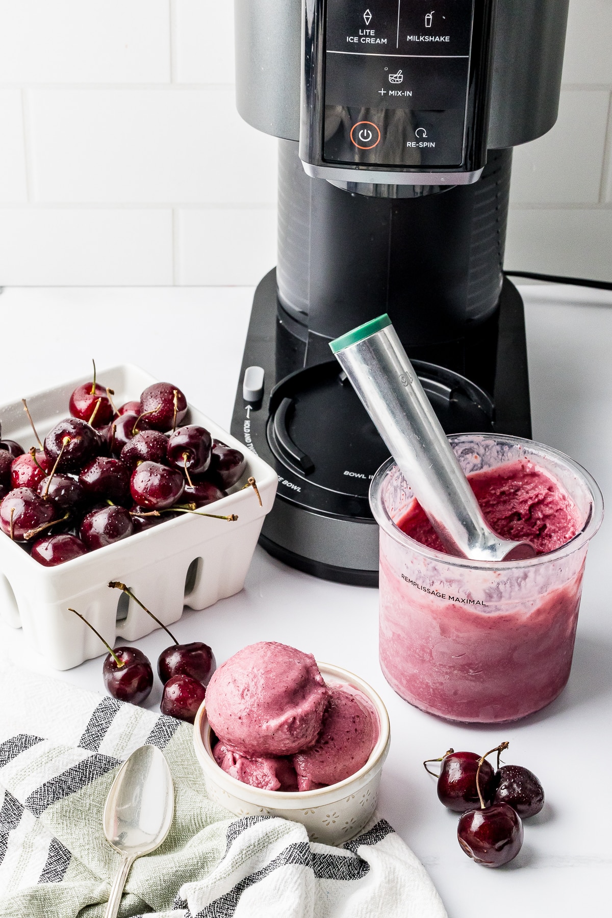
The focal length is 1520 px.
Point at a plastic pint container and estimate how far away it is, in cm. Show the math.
Pixel: (480, 601)
Endpoints: (458, 720), (510, 439)
Apparent span = √((510 - 458)² + (720 - 439)²) = 286 px
Actual span ≈ 13.2 cm
Depth = focal length × actual span / apparent span = 1520 × 13.2 / 286 = 70.2 cm
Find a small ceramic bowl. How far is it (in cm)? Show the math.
Pixel: (306, 806)
Endpoints: (206, 786), (379, 776)
Apparent span = √((379 - 206)² + (786 - 776)²) = 173 px
Actual span ≈ 7.4 cm
Depth = focal length × actual span / apparent span = 1520 × 7.4 / 173 = 65.0 cm
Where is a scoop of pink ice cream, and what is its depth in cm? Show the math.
Pixel: (267, 700)
Endpoints: (206, 712), (327, 688)
Apparent span = √((327 - 206)² + (712 - 688)²) = 123 px
Actual span ≈ 5.3 cm
Depth = focal length × actual span / apparent span = 1520 × 5.3 / 123 = 65.5 cm
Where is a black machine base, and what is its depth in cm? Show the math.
Pixel: (347, 436)
Endpoints: (261, 532), (523, 326)
Apparent span = √((523 - 261)² + (532 - 326)²) = 333 px
Actual span ≈ 18.7 cm
Depth = focal length × actual span / apparent span = 1520 × 18.7 / 333 = 85.4 cm
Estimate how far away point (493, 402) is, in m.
0.866
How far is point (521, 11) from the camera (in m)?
0.780
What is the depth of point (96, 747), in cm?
69.6
